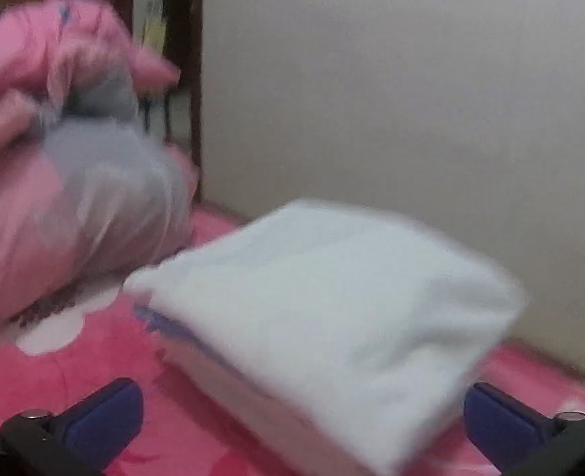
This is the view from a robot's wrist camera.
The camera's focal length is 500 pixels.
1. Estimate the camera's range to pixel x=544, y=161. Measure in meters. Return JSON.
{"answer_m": 1.164}
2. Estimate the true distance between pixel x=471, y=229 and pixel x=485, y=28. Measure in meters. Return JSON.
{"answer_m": 0.575}
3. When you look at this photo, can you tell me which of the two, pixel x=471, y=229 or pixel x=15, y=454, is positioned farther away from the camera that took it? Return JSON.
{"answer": "pixel x=471, y=229"}
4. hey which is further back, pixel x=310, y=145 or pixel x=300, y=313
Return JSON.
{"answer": "pixel x=310, y=145"}
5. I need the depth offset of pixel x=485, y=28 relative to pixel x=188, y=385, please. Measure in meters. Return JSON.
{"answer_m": 0.637}
